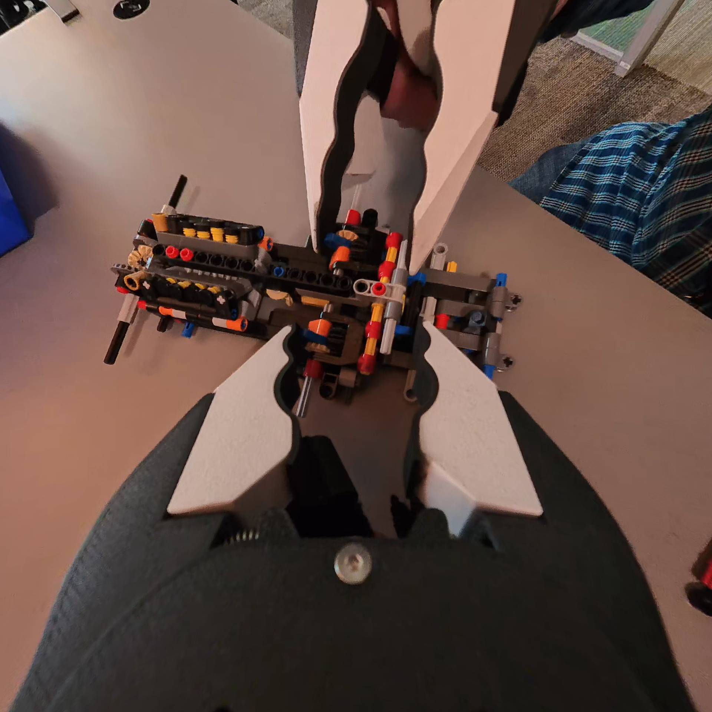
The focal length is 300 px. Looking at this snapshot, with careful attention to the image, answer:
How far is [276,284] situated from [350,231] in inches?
1.78

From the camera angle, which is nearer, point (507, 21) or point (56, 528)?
point (507, 21)

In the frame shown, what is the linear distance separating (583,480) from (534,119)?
5.011 feet

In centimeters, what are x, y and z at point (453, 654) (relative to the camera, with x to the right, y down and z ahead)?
(1.3, 4.0, 4.0)

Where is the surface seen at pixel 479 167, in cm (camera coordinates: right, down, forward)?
(7.8, -12.0, 19.0)

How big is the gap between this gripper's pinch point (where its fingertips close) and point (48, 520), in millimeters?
187

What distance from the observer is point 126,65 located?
0.829ft

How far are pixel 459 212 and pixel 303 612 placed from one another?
0.653ft

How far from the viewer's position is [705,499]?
0.13 meters

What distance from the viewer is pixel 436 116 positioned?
11.4cm

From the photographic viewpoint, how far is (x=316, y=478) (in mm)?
146

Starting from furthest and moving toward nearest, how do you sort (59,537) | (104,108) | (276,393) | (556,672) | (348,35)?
(104,108), (59,537), (348,35), (276,393), (556,672)

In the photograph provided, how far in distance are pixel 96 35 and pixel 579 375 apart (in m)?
0.47

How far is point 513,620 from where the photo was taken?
0.141ft

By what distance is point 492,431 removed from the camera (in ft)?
0.26

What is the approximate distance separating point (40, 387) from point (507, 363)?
26.2 cm

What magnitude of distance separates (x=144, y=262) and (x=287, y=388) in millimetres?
127

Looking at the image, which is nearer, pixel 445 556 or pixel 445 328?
pixel 445 556

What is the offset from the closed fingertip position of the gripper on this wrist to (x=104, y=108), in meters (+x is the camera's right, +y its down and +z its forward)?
(-0.203, -0.183, 0.088)

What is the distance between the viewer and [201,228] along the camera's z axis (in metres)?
0.15

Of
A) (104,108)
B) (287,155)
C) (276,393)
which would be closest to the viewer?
(276,393)

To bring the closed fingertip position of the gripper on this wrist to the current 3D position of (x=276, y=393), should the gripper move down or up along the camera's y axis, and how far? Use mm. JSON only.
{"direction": "down", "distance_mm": 27}

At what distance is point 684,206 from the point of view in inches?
7.02

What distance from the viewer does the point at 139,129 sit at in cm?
22.9

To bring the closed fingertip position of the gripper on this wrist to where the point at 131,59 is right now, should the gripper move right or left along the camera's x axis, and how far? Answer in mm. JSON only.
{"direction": "left", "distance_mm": 192}

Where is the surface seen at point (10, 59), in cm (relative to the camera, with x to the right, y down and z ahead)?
(-31.4, -27.0, 27.2)

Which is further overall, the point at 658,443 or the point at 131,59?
the point at 131,59
